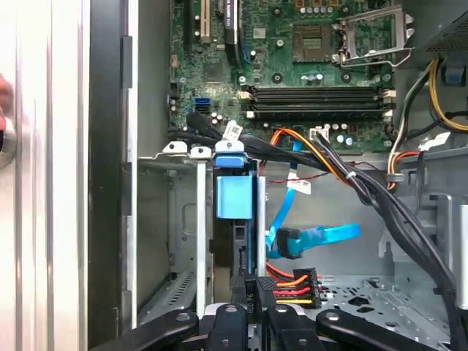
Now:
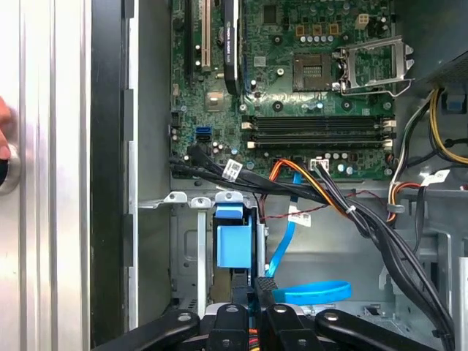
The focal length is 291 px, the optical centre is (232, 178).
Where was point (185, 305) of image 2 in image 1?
[182, 278]
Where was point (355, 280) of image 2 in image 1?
[354, 253]
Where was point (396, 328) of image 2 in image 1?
[396, 299]
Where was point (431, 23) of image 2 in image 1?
out of view
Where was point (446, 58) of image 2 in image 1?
[447, 20]
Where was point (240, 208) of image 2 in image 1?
[241, 157]
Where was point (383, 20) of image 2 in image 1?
out of view
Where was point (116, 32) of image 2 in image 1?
out of view
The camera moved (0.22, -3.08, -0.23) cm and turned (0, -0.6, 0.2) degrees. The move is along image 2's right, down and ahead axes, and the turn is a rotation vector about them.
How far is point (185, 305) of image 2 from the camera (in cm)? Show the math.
Same point in image 1: (182, 278)
Lens distortion: small
Corrected for the turn = (182, 278) rotated by (0, 0.6, -0.2) degrees = (185, 278)
Disparity in y = 278 - 305 = -27 px
Pixels from centre = 278 - 178 = 100 px
Depth = (focal length * move down - pixels from centre * move ahead) / disparity = (291 * (-3.08) - 100 * (-0.23)) / (-27) = (-896.28 - (-23)) / (-27) = -873.28 / (-27) = 32.3 cm
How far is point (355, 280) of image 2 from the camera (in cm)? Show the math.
Same point in image 1: (354, 253)
Lens distortion: small
Corrected for the turn = (354, 253) rotated by (0, 0.6, -0.2) degrees = (358, 253)
Disparity in y = 253 - 280 = -27 px
Pixels from centre = 253 - 178 = 75 px
Depth = (focal length * move down - pixels from centre * move ahead) / disparity = (291 * (-3.08) - 75 * (-0.23)) / (-27) = (-896.28 - (-17.25)) / (-27) = -879.03 / (-27) = 32.6 cm
